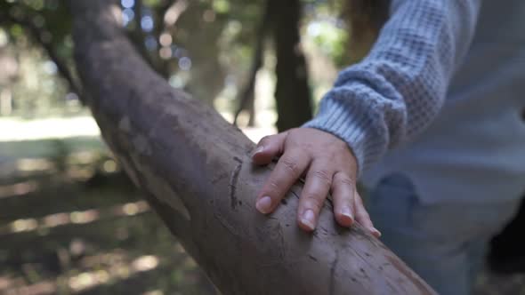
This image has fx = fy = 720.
Check the length of the sweater cuff. In centimeters, please. Digits only.
9.0
How far back from the lens is the sweater cuff? In centimeters, please. Digits only.
77.9
